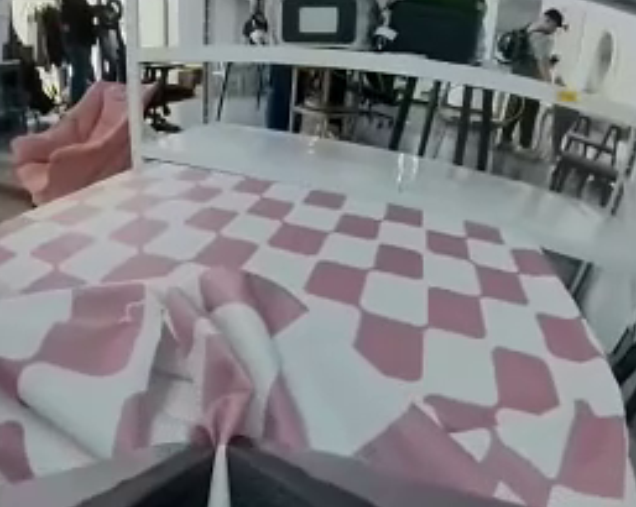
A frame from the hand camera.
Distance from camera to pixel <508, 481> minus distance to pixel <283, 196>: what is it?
approx. -42.9 cm
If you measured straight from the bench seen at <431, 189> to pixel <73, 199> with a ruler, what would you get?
approx. 111.5 cm
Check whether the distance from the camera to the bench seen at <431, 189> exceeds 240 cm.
no
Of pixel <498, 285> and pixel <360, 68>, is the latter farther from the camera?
yes
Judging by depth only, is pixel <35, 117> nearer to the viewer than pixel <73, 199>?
no
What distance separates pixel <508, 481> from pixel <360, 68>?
approx. 103.7 cm
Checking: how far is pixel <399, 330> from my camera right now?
approx. 38.2 cm
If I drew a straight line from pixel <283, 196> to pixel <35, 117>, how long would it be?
approx. 465.5 cm
